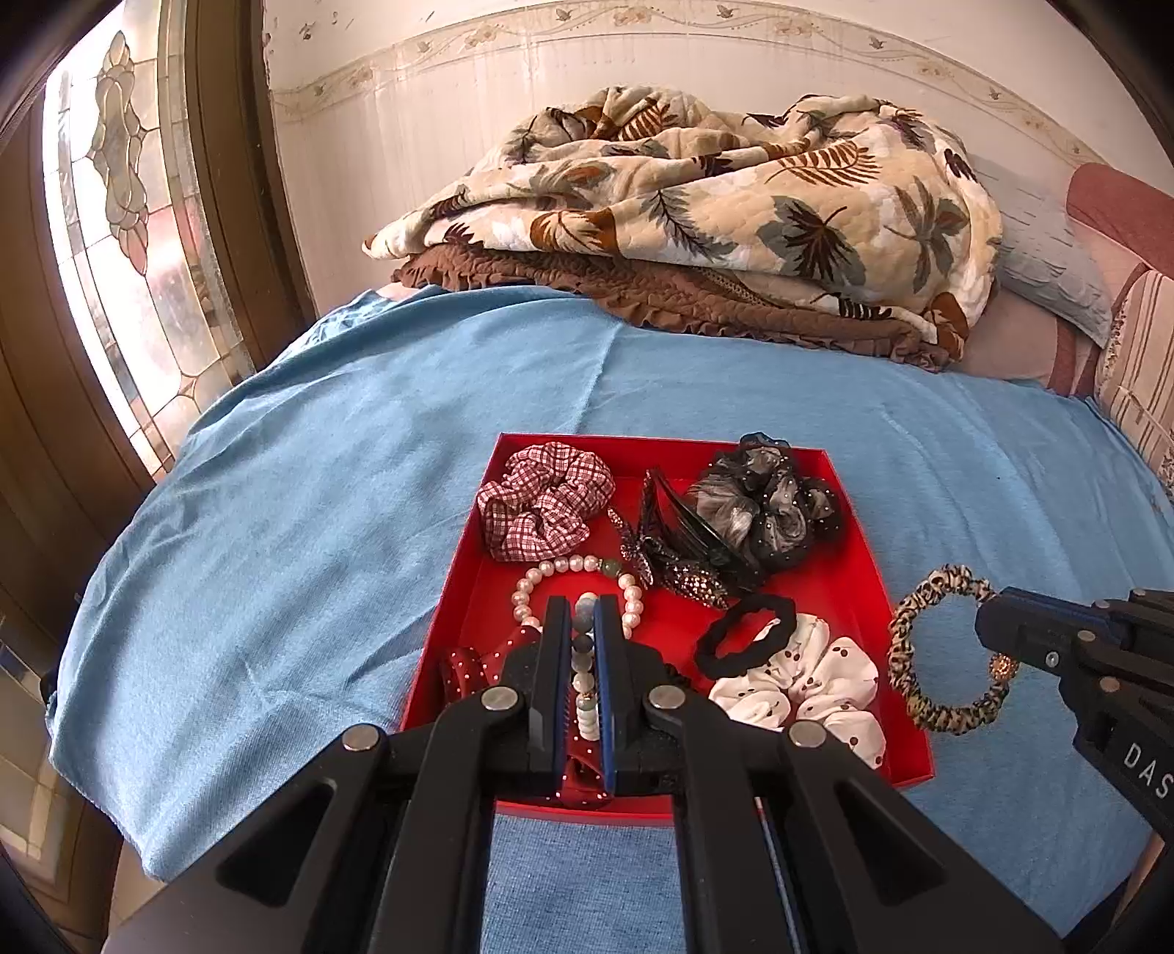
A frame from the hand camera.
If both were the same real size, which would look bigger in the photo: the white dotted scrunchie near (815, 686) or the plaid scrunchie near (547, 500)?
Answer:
The white dotted scrunchie
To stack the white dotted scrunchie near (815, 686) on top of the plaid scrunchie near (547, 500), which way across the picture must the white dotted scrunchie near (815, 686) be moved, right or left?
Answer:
Left
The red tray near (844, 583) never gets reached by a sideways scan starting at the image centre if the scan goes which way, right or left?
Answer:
Left
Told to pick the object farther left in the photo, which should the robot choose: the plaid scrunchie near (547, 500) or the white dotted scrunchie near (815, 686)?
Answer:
The plaid scrunchie
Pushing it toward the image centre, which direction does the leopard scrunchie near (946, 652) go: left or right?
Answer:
Left
